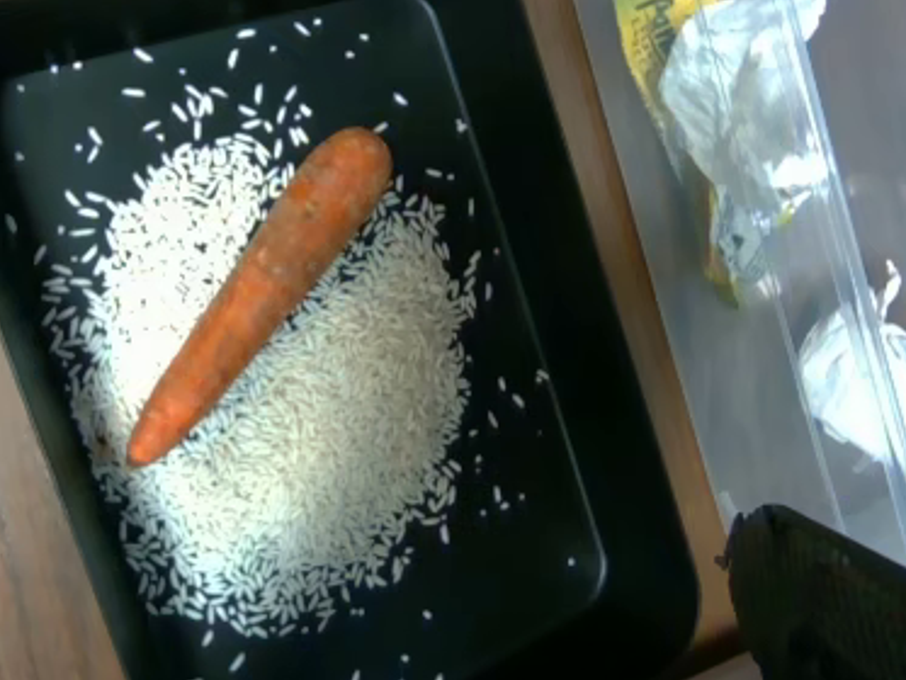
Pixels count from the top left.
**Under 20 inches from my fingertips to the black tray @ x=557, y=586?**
Yep

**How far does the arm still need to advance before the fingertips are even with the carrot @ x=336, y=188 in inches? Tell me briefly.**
6.6 inches more.

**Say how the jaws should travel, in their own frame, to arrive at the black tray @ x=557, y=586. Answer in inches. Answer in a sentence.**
The gripper should go 3.2 inches to the right, 6.7 inches down and 5.9 inches forward.

